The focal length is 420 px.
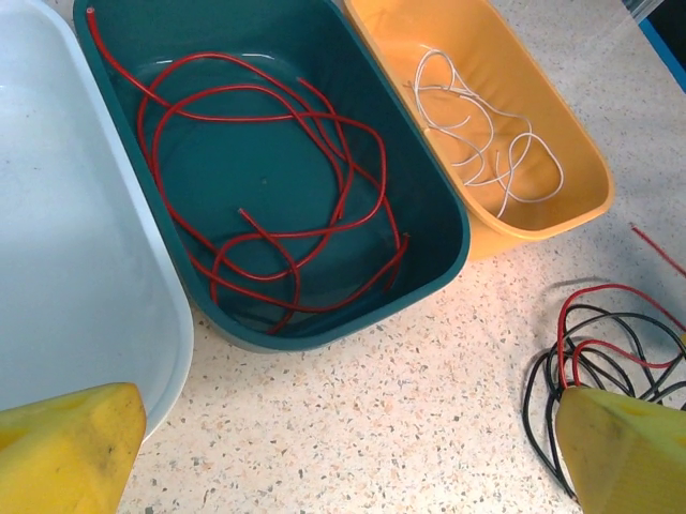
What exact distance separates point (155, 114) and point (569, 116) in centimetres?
31.3

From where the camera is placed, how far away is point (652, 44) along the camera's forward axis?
658 millimetres

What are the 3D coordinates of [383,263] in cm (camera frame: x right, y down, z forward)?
(2.7, 0.5, 28.4)

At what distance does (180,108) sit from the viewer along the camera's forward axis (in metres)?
0.281

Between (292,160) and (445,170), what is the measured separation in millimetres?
109

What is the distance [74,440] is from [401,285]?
0.714 feet

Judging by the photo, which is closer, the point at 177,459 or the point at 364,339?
the point at 177,459

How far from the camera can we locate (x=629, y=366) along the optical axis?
331 mm

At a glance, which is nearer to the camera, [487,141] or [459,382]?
[459,382]

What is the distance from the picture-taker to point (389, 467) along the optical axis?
23.5cm

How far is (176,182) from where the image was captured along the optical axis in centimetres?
25.9

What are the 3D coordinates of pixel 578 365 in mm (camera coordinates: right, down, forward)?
(177, 82, 312)

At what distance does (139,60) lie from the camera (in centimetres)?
27.4

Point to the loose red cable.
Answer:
[245,118]

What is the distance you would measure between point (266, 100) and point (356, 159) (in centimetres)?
8.1

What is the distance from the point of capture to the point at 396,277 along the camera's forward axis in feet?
0.909

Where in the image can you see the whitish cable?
(482, 139)

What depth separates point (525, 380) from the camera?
291 mm

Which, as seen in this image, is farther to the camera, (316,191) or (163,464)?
(316,191)
